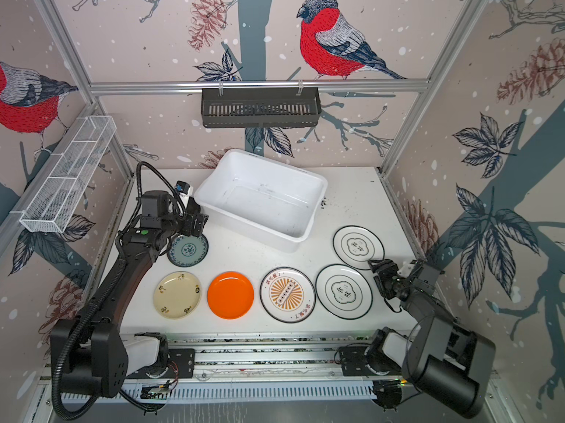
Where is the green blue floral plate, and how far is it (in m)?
(183, 251), 0.975 m
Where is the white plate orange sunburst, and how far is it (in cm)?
(287, 293), 86.9 cm
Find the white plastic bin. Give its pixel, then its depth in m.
(271, 201), 1.128 m
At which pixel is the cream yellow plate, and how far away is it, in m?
(178, 292), 0.876 m
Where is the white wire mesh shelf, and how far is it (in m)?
(76, 155), 0.854 m
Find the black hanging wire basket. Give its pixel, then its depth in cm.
(249, 107), 107.1 cm
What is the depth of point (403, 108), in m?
1.03
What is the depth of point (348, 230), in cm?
100.4
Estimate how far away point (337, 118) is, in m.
1.08
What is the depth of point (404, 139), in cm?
111.4
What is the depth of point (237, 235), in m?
1.02
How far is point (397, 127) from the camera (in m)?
1.10
